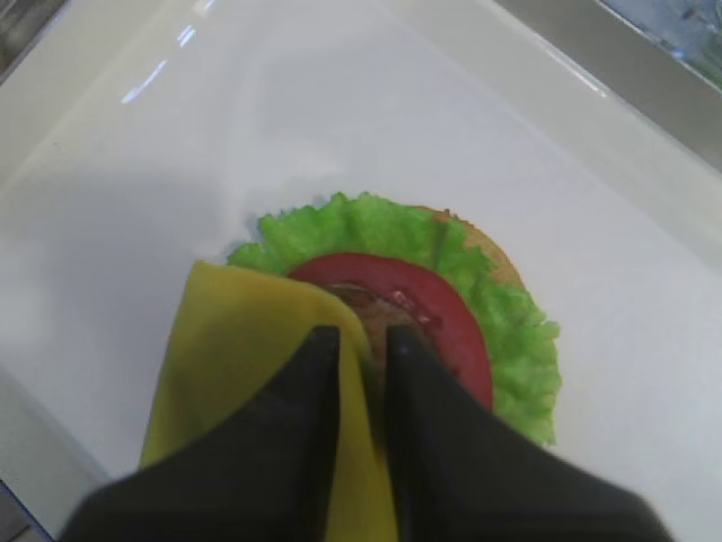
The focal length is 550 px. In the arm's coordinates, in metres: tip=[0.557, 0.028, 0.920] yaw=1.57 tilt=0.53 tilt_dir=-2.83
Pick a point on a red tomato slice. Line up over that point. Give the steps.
Red tomato slice: pixel (445, 309)
Where the gripper would land: (399, 349)
Gap right in the picture: about 0.018 m
Gap up in the picture: about 0.013 m
Picture right, in the arm's axes = (cos(yaw), sin(yaw)) = (cos(1.57), sin(1.57)) = (0.001, 1.000)
Picture up, in the arm's axes = (-sin(yaw), cos(yaw)) = (-1.000, 0.001)
Move = gap right * picture right + gap up * picture up = 0.018 * (0.001, 1.000) + 0.013 * (-1.000, 0.001) = (-0.013, 0.018) m
Target = tip + move = (0.557, 0.028) + (-0.013, 0.018) = (0.544, 0.046) m
Length of the move = sqrt((-0.013)^2 + 0.018^2) = 0.022 m
Lined up before moving (within 0.02 m)? 0.022 >= 0.02, so no
